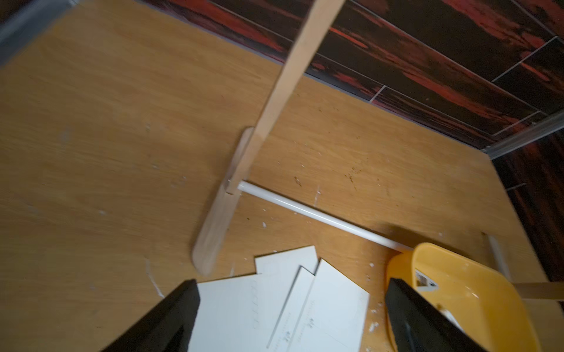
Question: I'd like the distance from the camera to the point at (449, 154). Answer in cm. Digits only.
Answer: 57.9

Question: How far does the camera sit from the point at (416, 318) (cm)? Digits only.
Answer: 8.0

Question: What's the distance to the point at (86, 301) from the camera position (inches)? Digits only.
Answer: 7.4

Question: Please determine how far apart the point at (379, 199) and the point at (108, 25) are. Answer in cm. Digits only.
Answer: 55.9

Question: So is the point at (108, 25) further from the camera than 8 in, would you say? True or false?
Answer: True.

